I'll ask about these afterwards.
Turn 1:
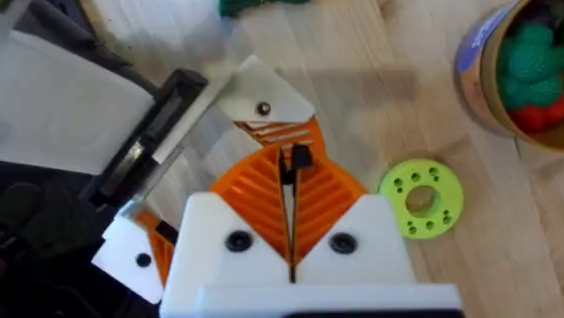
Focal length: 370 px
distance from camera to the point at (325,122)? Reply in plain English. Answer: 411 mm.
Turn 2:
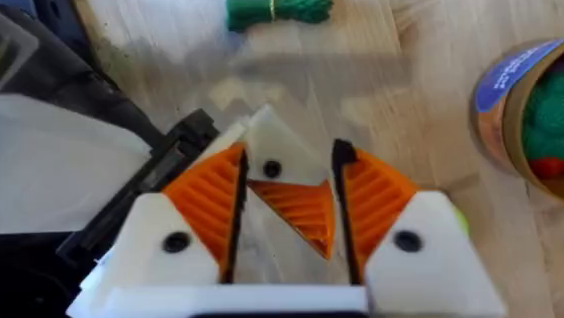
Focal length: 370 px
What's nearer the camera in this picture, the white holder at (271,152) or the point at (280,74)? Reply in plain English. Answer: The white holder at (271,152), I think.
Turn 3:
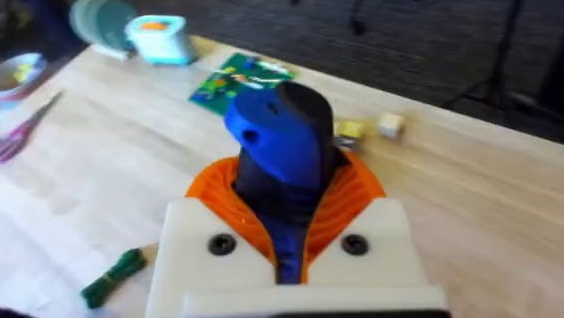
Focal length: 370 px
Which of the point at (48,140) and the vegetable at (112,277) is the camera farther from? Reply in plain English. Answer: The point at (48,140), it's more distant.
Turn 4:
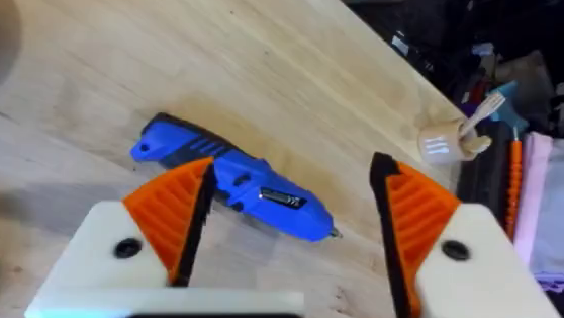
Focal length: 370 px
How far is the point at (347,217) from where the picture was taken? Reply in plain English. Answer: 438 mm.
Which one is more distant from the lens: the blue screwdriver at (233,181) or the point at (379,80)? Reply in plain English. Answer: That's the point at (379,80).
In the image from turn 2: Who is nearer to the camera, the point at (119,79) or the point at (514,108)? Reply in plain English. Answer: It's the point at (514,108).
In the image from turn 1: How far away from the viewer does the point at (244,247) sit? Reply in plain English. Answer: 119 mm, roughly.
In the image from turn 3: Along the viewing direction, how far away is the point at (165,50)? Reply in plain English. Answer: Around 927 mm.
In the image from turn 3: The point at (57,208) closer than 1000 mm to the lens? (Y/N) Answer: Y
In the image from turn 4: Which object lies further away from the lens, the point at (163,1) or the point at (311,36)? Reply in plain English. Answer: I'd go with the point at (311,36).
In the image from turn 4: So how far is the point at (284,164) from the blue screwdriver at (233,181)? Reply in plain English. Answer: 92 mm
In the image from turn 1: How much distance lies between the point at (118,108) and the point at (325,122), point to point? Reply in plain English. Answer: Approximately 256 mm.
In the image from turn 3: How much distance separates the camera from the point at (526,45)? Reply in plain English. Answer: 1941 mm.
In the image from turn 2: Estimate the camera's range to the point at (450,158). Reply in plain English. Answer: About 385 mm from the camera.
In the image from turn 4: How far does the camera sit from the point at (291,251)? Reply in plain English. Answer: The point at (291,251) sits about 386 mm away.
